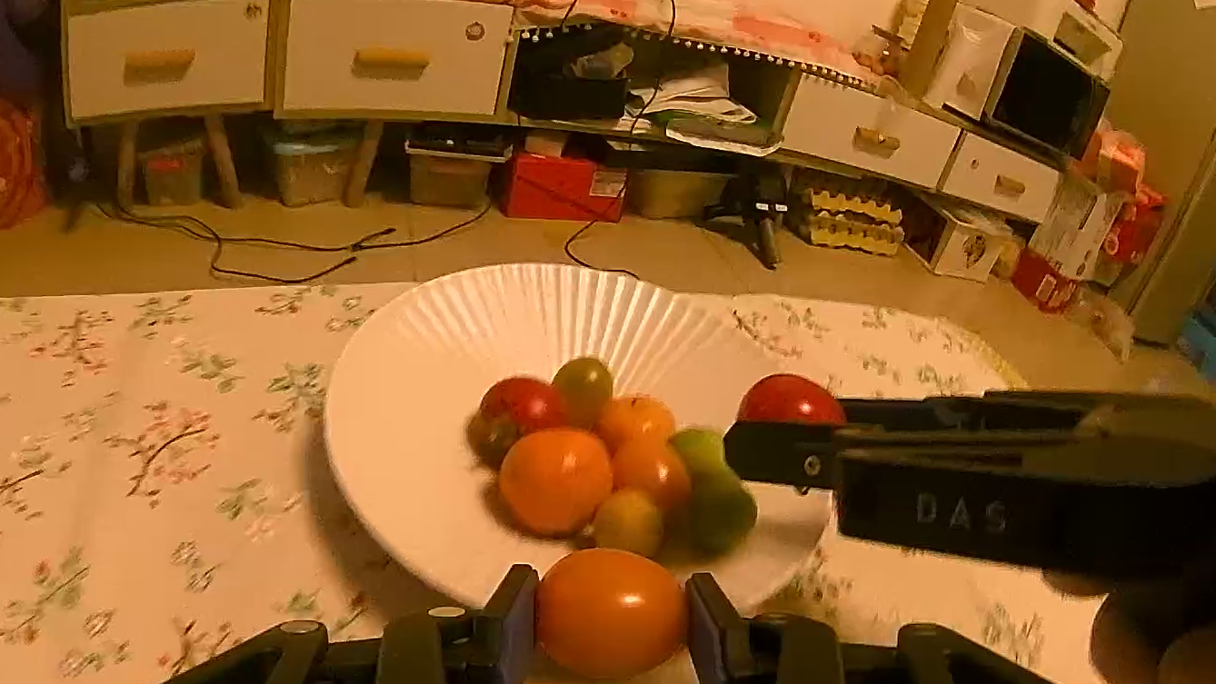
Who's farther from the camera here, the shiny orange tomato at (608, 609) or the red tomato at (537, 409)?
The red tomato is more distant.
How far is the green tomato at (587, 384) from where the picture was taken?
That's 304 mm.
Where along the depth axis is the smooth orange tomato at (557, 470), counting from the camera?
Close to 244 mm.
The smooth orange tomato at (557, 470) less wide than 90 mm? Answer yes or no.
Yes.
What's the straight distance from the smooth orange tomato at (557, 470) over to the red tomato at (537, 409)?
Around 40 mm, point to point.
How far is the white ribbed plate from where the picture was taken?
Its depth is about 281 mm.
